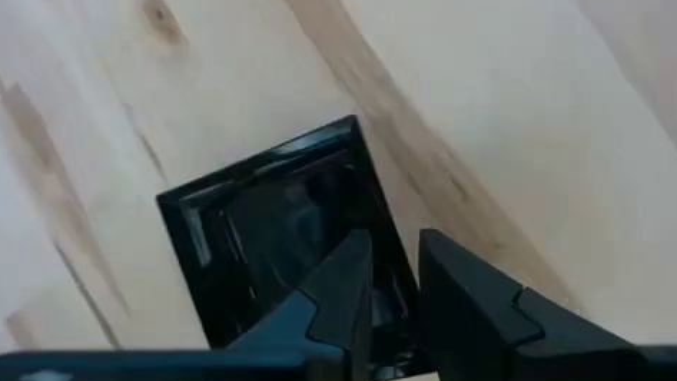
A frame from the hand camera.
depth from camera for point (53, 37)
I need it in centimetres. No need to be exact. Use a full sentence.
Relative to the camera, point (53, 37) sits at a depth of 16 centimetres.
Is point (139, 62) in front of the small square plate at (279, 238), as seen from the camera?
no
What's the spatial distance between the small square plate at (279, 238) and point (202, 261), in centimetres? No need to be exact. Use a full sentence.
The vector from the small square plate at (279, 238) to point (202, 261) has a length of 2 centimetres.
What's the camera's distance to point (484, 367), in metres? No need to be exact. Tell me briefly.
The z-distance from the camera to point (484, 367) is 0.07 metres.
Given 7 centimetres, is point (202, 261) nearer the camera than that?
no
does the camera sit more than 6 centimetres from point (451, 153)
yes
